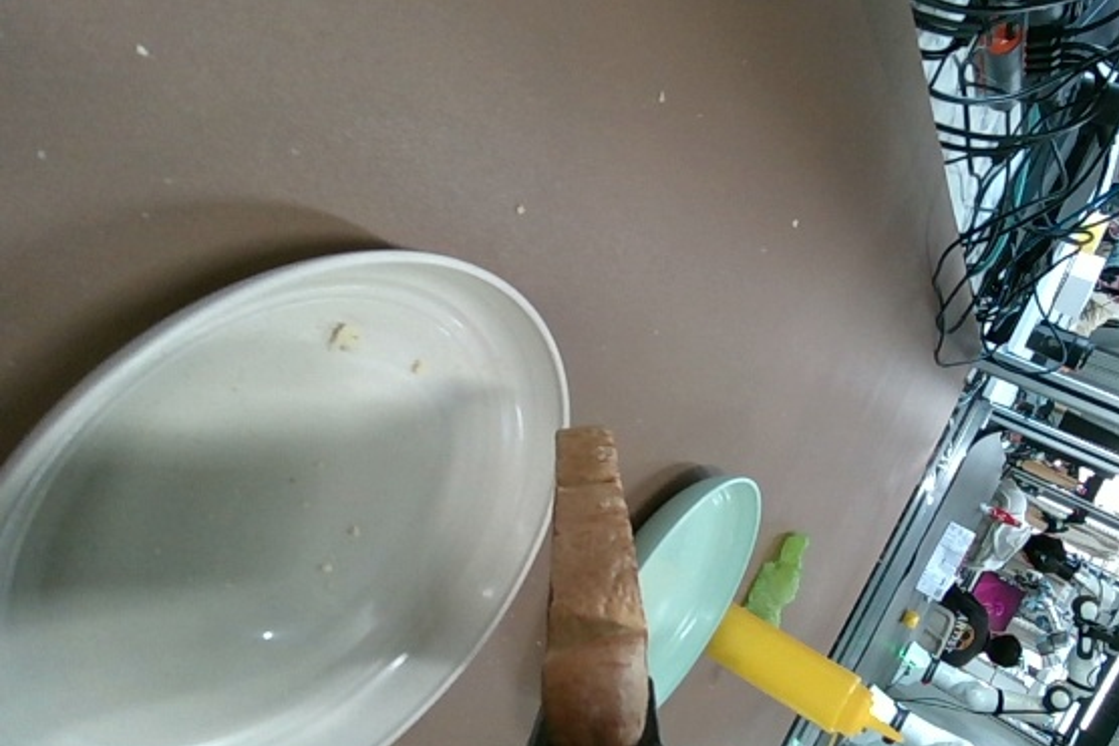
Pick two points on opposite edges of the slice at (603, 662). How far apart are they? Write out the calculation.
Physical span ≈ 1.8 cm
Edges: (544, 662), (647, 662)
Span in pixels = 647 - 544 = 103 px
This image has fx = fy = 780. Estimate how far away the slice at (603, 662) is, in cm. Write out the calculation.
Distance from the camera = focal length × physical span / span in pixels = 780 × 1.8 / 103 = 13.6 cm
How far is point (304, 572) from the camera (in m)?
0.25
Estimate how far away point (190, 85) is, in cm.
17.3
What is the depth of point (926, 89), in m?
0.57
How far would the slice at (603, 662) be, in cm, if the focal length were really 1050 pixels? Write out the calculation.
Distance from the camera = focal length × physical span / span in pixels = 1050 × 1.8 / 103 = 18.3 cm
